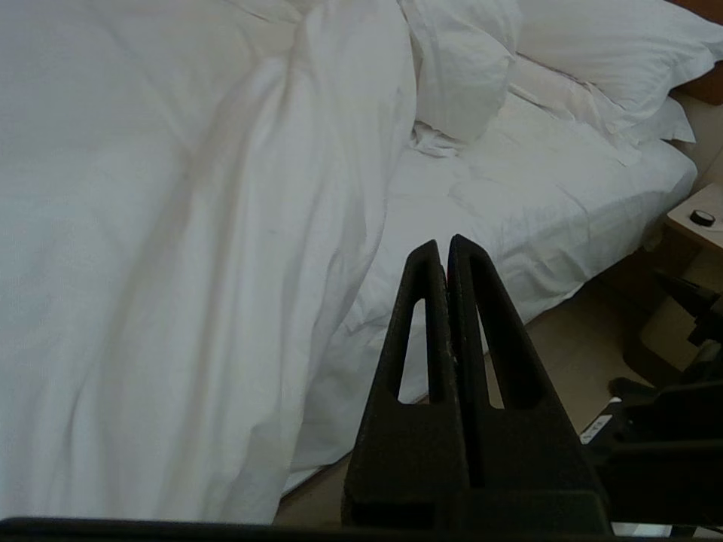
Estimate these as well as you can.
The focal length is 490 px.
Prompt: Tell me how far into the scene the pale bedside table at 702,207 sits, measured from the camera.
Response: 123cm

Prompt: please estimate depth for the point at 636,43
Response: 119cm

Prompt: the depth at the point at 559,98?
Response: 128cm

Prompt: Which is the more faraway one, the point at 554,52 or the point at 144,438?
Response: the point at 554,52

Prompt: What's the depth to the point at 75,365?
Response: 36cm

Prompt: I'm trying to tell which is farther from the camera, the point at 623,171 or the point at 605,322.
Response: the point at 605,322

